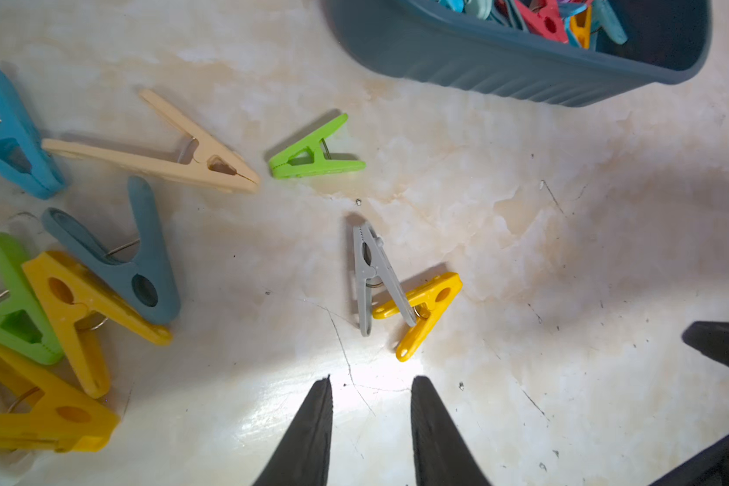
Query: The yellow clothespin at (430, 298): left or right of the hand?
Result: That's right.
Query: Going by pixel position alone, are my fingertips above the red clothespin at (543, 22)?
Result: No.
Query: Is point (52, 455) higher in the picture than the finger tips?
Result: No.
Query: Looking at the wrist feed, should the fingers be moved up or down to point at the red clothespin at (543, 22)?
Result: Up, in its own frame.
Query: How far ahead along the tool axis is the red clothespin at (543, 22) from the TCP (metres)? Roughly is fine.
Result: 0.16 meters ahead.
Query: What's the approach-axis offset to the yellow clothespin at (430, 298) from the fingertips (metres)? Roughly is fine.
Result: Estimated 0.07 meters.
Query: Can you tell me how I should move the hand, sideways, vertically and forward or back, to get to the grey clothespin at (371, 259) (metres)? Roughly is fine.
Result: Shift 0.00 meters right, 0.00 meters up and 0.07 meters forward.
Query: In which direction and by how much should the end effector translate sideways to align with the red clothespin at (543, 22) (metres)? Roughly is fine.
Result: Looks like 0.11 meters right.
